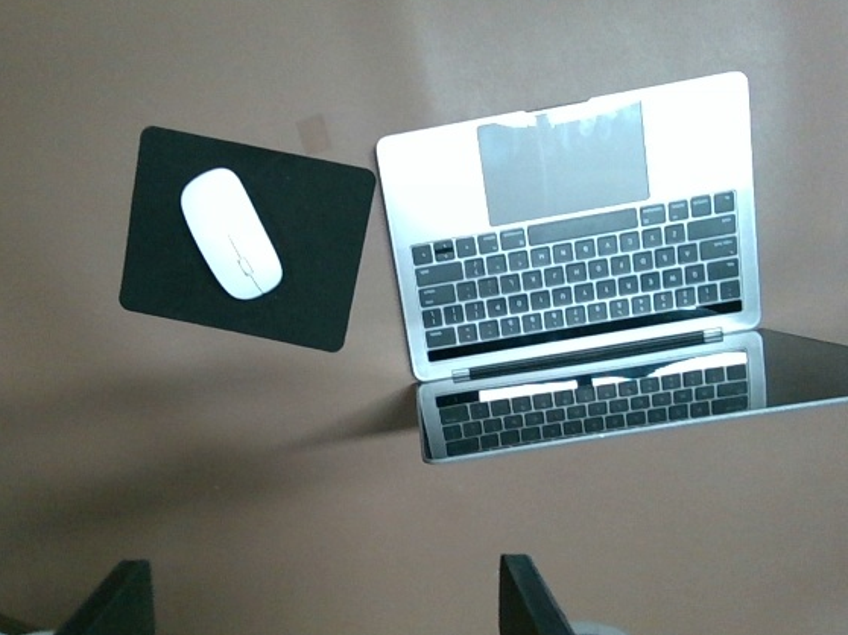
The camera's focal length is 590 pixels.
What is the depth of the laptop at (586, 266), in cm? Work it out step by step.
Physical span ≈ 30.2 cm
Opposite edges: (400, 297), (754, 239)
Span in the image = sqrt((754 - 400)^2 + (297 - 239)^2) = 359 px
Depth = focal length * physical span / span in the image = 590 * 30.2 / 359 = 49.6 cm
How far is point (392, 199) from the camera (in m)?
0.50
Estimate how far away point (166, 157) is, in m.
0.50
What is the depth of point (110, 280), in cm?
52.4
